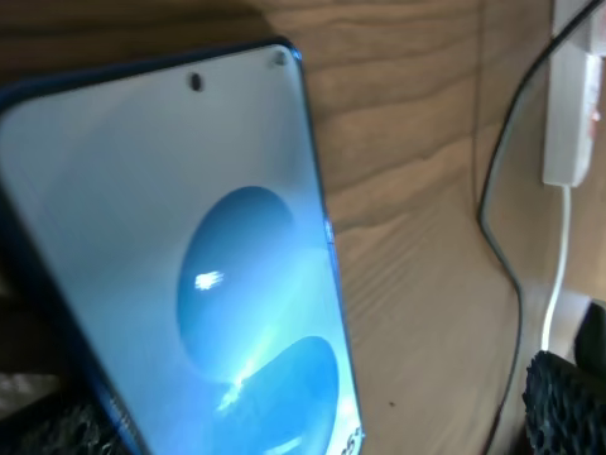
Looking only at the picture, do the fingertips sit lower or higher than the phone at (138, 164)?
lower
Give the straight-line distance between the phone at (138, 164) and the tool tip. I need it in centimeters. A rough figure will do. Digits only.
6
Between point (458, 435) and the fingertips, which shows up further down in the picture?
point (458, 435)
